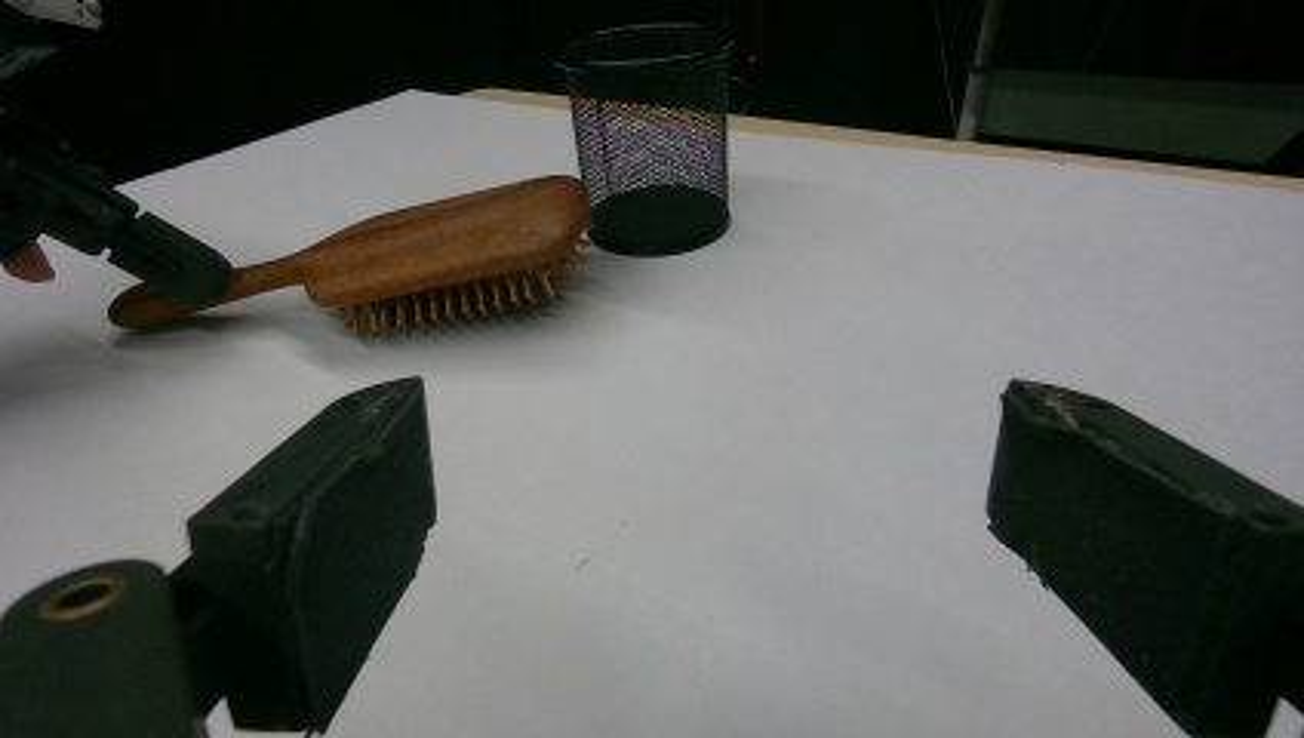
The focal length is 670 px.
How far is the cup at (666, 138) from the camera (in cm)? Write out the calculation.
Real span ≈ 7.6 cm
Endpoints: (576, 138), (727, 138)
Span in pixels = 727 − 576 = 151 px
Depth = focal length × real span / span in pixels = 670 × 7.6 / 151 = 33.7 cm
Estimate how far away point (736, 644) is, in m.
0.175
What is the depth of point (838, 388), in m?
0.255
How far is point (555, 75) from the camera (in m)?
1.658
